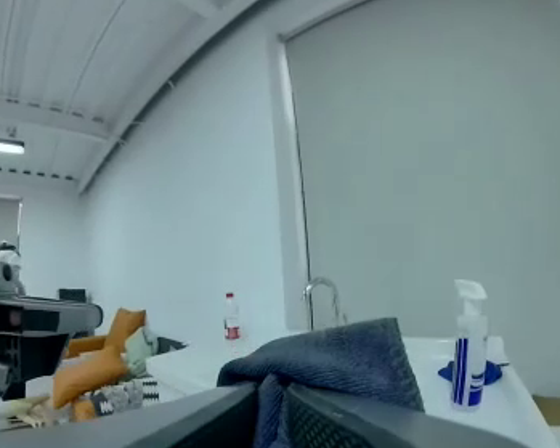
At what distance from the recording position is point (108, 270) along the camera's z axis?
2.39 m

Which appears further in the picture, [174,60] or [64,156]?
[64,156]

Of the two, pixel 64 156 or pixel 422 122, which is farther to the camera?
pixel 64 156

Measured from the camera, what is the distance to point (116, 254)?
2.26m

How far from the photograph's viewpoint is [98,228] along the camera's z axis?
2.76 m

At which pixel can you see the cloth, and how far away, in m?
(321,357), 0.096 m

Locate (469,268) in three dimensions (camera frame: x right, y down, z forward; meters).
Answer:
(0.702, 0.142, 0.759)

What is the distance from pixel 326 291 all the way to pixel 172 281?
105.6 centimetres

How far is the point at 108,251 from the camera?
8.013 feet

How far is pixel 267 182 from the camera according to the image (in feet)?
3.73

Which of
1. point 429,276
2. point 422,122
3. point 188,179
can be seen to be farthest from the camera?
point 188,179

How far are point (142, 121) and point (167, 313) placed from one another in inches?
75.91

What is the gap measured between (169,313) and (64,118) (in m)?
2.40

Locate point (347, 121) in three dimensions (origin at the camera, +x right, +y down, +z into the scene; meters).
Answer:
(0.322, -0.501, 1.139)

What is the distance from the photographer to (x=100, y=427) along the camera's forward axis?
44 millimetres

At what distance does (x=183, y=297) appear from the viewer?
1428mm

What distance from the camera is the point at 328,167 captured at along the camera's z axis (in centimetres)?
116.8

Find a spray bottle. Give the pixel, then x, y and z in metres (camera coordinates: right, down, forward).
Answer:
(467,342), at (0.327, 0.191, 0.325)

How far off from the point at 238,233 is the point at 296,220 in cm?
29.4
